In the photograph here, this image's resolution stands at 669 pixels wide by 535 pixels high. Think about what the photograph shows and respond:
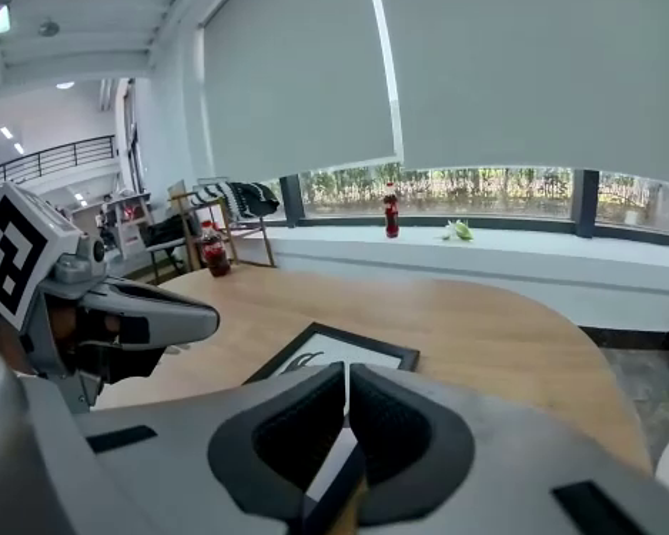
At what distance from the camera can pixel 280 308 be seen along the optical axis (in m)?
0.377

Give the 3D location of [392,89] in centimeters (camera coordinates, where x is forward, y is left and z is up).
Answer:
(80.8, -26.8, 84.3)

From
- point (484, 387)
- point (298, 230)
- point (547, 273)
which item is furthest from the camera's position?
point (298, 230)

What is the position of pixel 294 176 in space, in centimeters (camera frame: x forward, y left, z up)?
(147.2, 29.5, 65.9)

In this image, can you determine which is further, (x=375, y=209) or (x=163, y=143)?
(x=163, y=143)

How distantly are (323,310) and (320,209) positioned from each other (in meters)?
1.280

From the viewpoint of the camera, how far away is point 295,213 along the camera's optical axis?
156.5 cm

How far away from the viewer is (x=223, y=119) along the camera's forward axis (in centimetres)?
153.1

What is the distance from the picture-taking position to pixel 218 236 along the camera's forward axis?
573 mm

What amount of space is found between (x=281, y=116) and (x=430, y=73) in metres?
0.936

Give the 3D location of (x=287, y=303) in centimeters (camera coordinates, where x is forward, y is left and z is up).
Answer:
(39.4, 8.7, -6.6)

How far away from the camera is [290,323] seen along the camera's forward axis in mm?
331

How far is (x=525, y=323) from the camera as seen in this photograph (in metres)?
0.229

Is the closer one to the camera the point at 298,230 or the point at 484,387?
the point at 484,387

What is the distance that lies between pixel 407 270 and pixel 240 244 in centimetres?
127.6

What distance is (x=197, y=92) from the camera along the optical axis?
5.101 ft

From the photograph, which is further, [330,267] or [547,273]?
[330,267]

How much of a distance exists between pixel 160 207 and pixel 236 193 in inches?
107.22

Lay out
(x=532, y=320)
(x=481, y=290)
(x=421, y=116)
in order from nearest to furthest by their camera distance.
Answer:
(x=532, y=320) → (x=481, y=290) → (x=421, y=116)

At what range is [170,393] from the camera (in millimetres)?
210

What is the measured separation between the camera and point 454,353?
0.221 m

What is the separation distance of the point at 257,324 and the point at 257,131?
1.561m

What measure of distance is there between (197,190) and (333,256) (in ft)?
2.990
